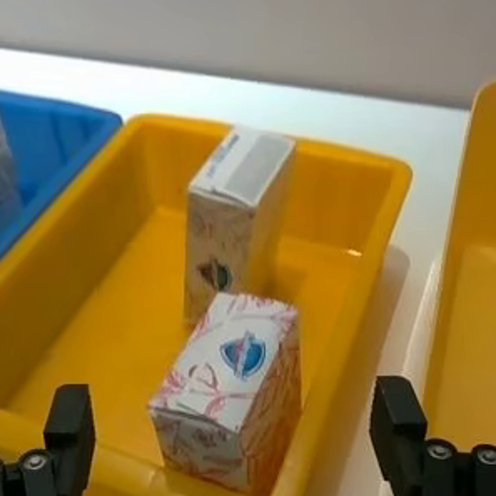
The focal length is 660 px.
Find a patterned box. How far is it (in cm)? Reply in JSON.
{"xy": [224, 409], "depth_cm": 22.2}
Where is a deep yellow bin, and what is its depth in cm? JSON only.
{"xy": [79, 306], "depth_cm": 39.7}
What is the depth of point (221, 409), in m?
0.222
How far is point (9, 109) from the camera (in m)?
0.445
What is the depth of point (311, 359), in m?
0.372
